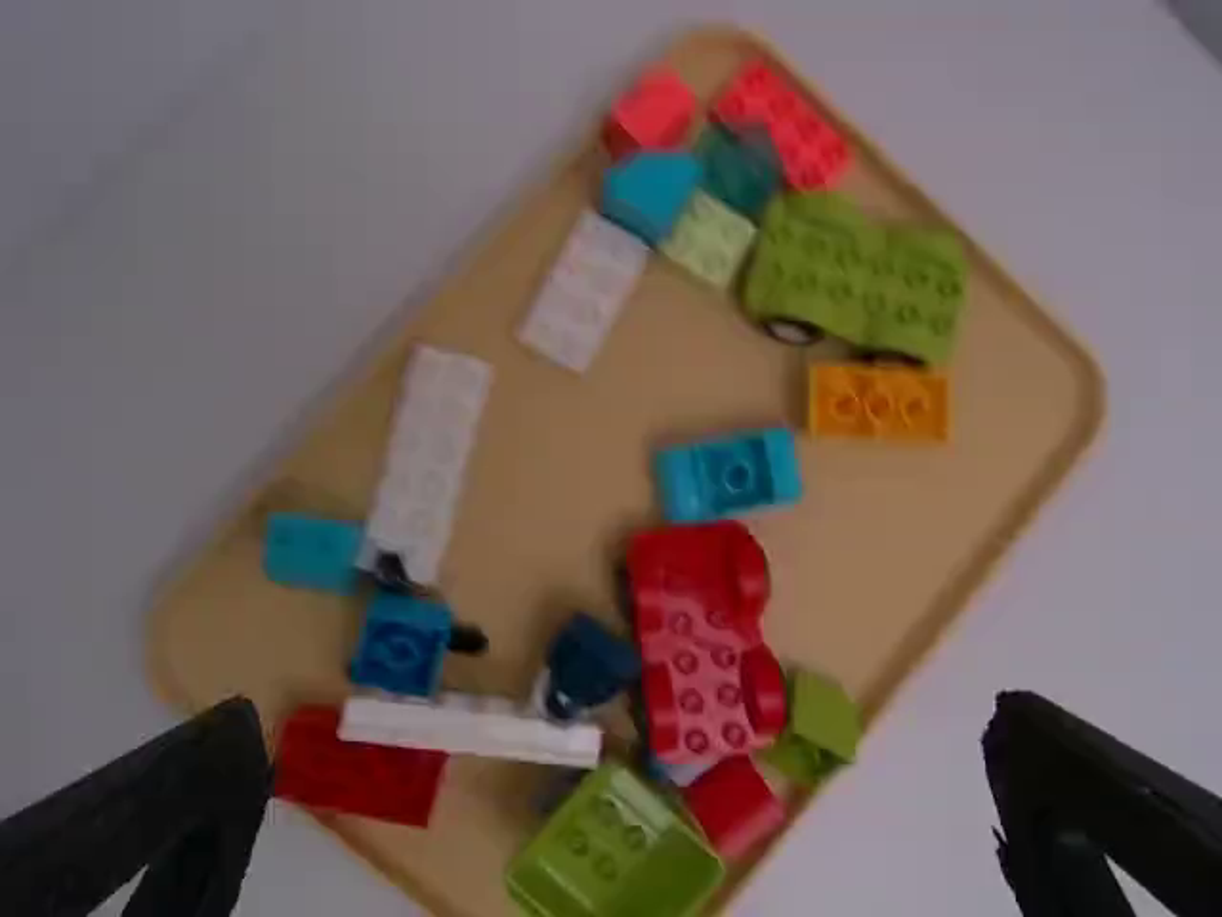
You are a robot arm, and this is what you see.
**Question:** If I crop a thin strip at a time from the left side, which of the blue brick seen at (730,474) or the white bricks seen at (424,459) stays in the picture longer?
**Answer:** the blue brick

**Question:** After a vertical flip of this frame, where would the white bricks seen at (424,459) appear: right or left?
**Answer:** left

